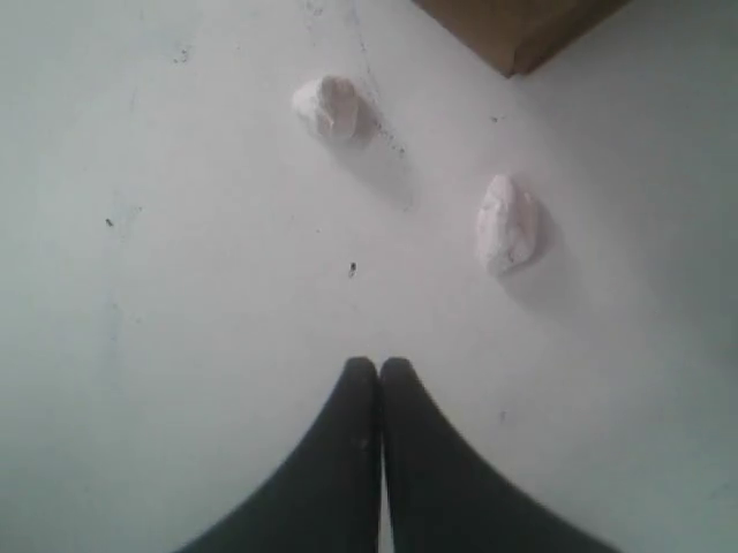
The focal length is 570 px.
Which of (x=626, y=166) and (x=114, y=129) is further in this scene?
(x=114, y=129)

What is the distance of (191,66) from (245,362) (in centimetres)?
10.9

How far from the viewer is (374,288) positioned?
198 millimetres

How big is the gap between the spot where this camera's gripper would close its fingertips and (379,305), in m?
0.080

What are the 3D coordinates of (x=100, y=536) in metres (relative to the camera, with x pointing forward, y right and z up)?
(0.244, -0.113, -0.120)

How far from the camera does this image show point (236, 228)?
0.206 meters

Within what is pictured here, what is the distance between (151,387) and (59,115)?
0.358 feet

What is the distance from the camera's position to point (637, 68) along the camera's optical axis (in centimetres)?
16.9

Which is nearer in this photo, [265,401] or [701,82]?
[701,82]

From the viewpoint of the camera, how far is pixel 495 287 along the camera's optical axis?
0.189m

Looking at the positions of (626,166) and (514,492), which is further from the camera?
(626,166)

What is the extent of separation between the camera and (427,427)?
0.287ft

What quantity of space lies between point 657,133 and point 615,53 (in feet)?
0.088

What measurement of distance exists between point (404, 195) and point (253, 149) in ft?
0.183

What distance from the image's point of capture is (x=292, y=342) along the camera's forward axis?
8.22 inches

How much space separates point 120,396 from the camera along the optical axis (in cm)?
22.9

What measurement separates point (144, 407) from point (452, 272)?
0.135m

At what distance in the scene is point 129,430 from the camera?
0.758 feet

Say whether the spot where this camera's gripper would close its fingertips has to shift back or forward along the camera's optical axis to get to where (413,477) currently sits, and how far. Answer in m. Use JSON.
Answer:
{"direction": "back", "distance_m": 0.046}

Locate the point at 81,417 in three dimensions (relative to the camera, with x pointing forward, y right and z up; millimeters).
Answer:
(235, -117, -68)

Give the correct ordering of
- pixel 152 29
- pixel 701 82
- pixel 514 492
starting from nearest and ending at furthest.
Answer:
1. pixel 514 492
2. pixel 701 82
3. pixel 152 29

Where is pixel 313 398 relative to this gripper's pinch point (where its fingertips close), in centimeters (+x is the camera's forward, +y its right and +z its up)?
(9.0, -2.0, -2.2)

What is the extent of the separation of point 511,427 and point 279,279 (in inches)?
3.78

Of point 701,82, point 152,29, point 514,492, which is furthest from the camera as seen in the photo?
point 152,29

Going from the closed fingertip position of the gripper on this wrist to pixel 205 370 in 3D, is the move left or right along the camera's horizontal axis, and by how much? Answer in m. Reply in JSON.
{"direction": "left", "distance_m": 0.061}

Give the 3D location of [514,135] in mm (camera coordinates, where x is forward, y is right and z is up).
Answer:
(179, 46, 37)

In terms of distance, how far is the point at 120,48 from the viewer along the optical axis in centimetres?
20.4
